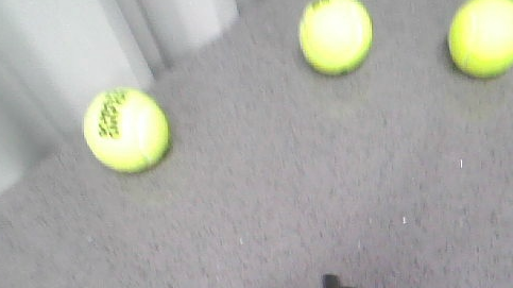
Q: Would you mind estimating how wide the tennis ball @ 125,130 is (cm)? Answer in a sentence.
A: That'd be about 7.3 centimeters.
